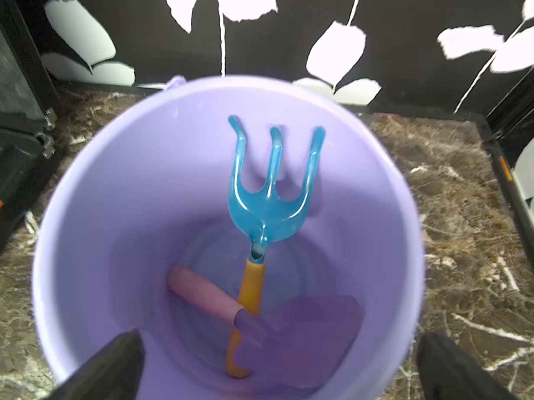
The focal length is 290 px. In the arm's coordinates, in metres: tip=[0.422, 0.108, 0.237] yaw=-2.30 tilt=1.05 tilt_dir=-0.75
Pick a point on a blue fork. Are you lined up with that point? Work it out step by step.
Blue fork: pixel (271, 189)
Where the gripper would land if lowered straight down: (265, 370)
Offset right in the image ≈ -0.001 m
Offset up in the image ≈ 0.118 m
Image right, in the arm's axes = (cos(yaw), sin(yaw)) = (cos(-2.30), sin(-2.30)) = (-0.666, -0.746)
Image up, in the arm's axes = (-sin(yaw), cos(yaw)) = (0.746, -0.666)
Move = offset right · image right + offset up · image up = -0.001 · (-0.666, -0.746) + 0.118 · (0.746, -0.666) = (0.089, -0.078) m
Target = tip + move = (0.422, 0.108) + (0.089, -0.078) = (0.511, 0.030) m
Distance to move = √(0.089² + (-0.078)²) = 0.118 m
Lined up (within 0.02 m)? 0.118 ≥ 0.02, so no
